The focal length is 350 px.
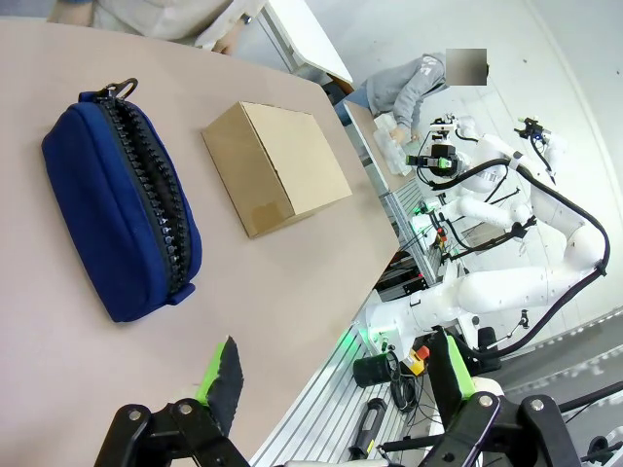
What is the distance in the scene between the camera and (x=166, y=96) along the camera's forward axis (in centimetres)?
46.5

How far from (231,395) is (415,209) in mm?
2293

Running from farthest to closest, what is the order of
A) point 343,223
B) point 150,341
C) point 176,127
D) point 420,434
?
point 420,434 → point 343,223 → point 176,127 → point 150,341

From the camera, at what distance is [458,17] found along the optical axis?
2.606 metres

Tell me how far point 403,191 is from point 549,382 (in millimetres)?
2457

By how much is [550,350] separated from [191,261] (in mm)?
4028

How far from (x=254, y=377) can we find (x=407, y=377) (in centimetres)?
79.4

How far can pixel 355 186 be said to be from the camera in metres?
0.969

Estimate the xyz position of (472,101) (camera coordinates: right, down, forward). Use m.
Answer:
(1.476, -1.262, 2.848)

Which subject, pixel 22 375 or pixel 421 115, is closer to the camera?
pixel 22 375

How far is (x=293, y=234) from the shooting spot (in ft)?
1.999

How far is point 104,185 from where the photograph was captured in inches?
8.86

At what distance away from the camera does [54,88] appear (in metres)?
0.301

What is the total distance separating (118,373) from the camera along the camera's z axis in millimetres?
272

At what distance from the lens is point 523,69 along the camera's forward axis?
100.92 inches

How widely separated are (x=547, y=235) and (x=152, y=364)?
11.933 feet

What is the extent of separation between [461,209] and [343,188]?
4.893 feet

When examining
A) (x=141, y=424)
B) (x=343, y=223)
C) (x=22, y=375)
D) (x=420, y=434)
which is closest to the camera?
(x=141, y=424)

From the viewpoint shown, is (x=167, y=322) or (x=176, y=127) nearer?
(x=167, y=322)

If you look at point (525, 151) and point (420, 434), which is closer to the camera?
point (420, 434)

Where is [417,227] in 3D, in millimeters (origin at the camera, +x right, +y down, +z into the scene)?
(628, -70, 2047)

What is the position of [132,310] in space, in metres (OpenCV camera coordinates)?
(-0.134, 0.054, 0.238)

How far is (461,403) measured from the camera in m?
0.092
